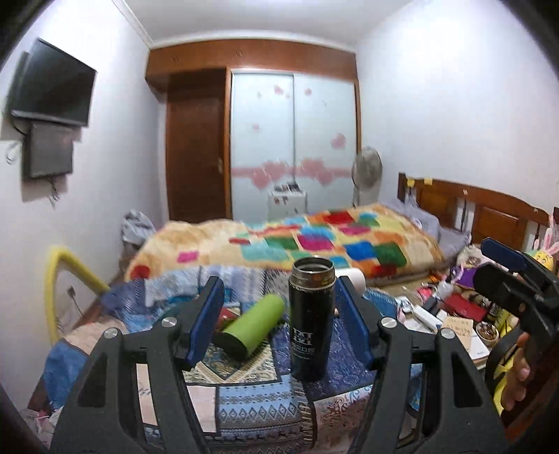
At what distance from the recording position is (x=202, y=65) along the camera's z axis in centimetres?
179.0

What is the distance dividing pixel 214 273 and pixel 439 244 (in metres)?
1.209

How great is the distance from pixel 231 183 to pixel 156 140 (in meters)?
1.360

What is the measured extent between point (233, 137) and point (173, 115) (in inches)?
46.85

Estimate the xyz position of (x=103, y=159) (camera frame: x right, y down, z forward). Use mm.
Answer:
(-1433, -530, 1243)

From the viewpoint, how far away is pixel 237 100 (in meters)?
2.031

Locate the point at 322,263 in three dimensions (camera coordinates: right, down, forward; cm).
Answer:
(5.3, 4.8, 26.1)

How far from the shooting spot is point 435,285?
2.653 feet

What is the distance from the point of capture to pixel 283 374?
298 millimetres

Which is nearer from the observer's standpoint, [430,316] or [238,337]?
[238,337]

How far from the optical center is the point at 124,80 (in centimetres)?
127.8

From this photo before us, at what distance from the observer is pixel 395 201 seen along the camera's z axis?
4.739 ft

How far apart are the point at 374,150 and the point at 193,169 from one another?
7.424 feet

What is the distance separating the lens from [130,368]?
5.4 centimetres

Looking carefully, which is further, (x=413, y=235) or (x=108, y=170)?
(x=108, y=170)

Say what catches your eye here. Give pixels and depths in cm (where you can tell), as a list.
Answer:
- black cup [310,320]: 25.0 cm
- colourful blanket [297,241]: 99.4 cm
- green cup [250,327]: 35.3 cm
- patterned blue cloth [259,398]: 24.8 cm
- yellow tube [50,284]

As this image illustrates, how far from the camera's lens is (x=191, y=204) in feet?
9.264

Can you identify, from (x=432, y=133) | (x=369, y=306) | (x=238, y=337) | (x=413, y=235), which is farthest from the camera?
(x=432, y=133)
